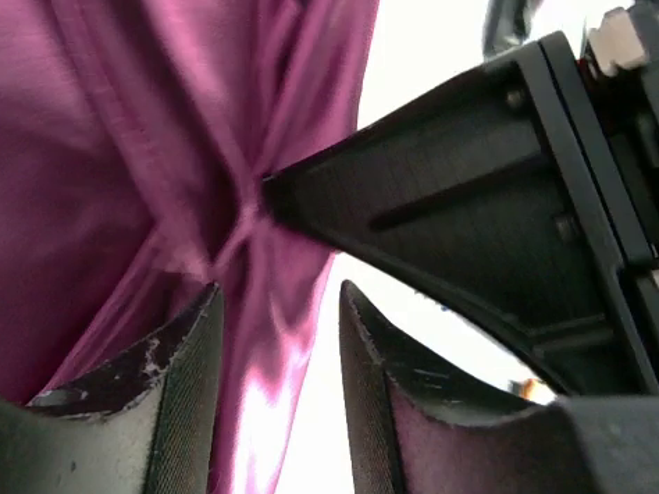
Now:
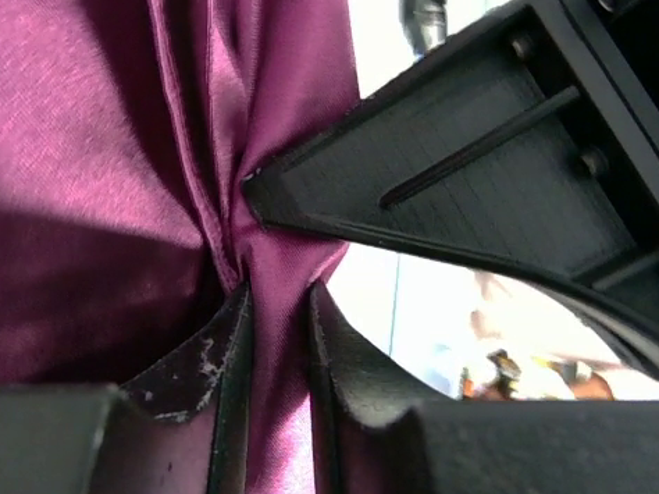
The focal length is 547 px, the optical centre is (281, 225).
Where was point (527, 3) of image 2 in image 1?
moved
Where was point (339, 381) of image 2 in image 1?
on the gripper
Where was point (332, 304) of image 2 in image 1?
moved
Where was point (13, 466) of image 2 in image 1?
on the gripper
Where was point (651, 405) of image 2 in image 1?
on the gripper
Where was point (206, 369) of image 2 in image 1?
on the gripper
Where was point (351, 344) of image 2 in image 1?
on the gripper
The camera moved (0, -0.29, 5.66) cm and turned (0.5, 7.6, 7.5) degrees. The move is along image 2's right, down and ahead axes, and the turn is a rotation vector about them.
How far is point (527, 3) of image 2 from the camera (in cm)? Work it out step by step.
Match in image 1: it moved, so can't triangulate
Depth ~ 11.2 cm
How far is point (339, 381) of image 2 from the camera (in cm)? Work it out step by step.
Match in image 1: it moves with the camera, so can't triangulate
Depth ~ 8.2 cm
